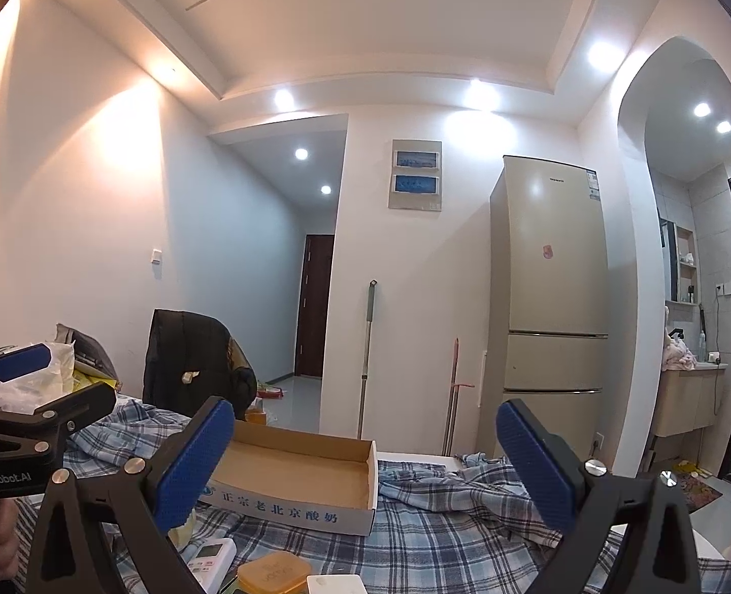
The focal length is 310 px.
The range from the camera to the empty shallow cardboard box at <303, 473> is 37.9 cm.
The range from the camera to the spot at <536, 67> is 142.7 cm.
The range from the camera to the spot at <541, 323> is 116.8 cm.
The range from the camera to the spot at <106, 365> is 52.8 cm.
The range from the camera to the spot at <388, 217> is 183.6 cm.
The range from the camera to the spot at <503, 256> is 136.0 cm.
